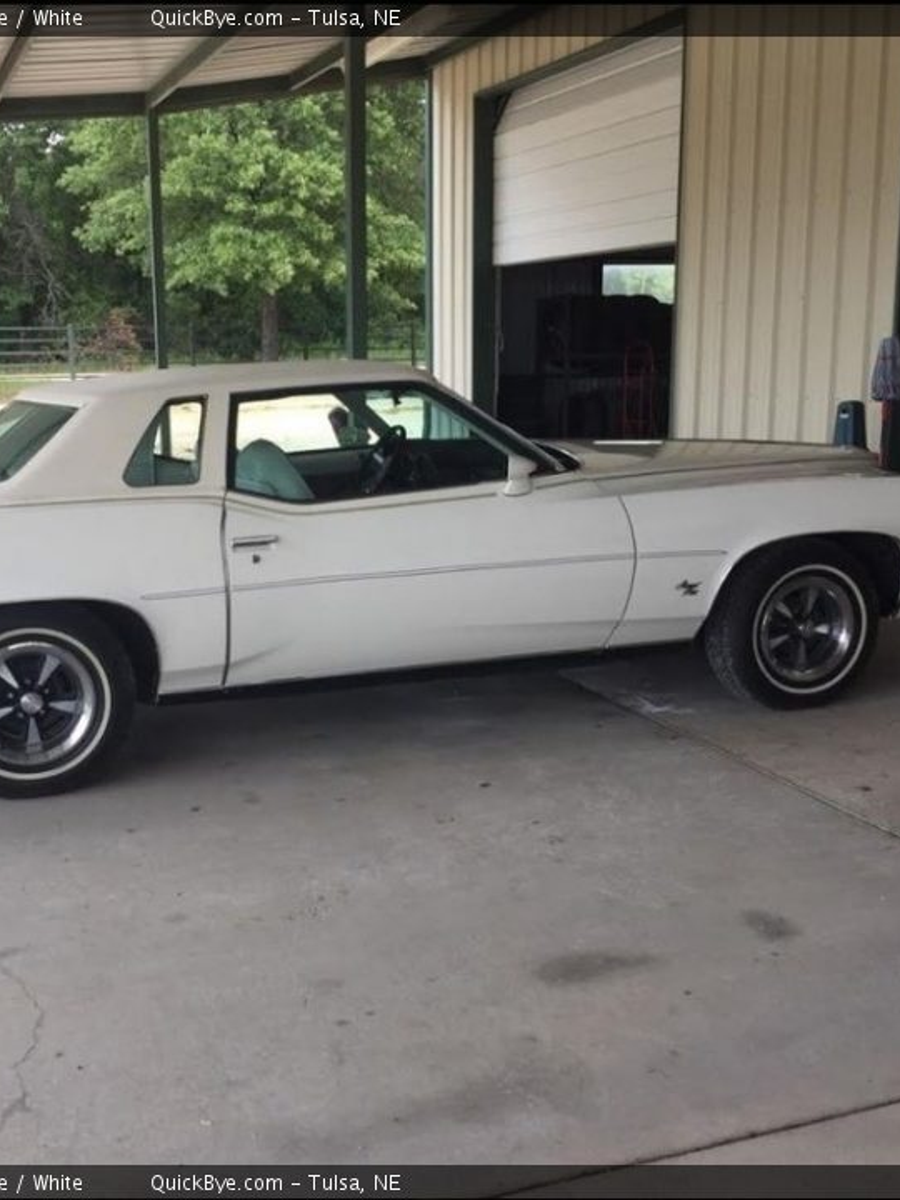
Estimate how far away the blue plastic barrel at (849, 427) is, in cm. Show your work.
Endpoints: (849, 400), (849, 447)
Real span ≈ 32.7 cm
Apparent span = 447 − 400 = 47 px
Focal length ≈ 1310 px
Depth = focal length × real span ÷ apparent span = 1310 × 32.7 ÷ 47 = 911.4 cm
